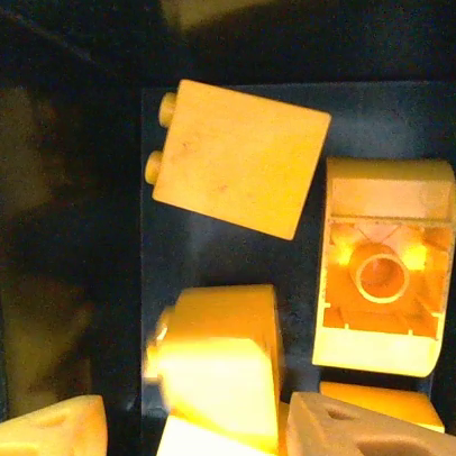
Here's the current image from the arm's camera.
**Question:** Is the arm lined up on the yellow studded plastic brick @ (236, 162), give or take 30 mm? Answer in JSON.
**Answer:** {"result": false}

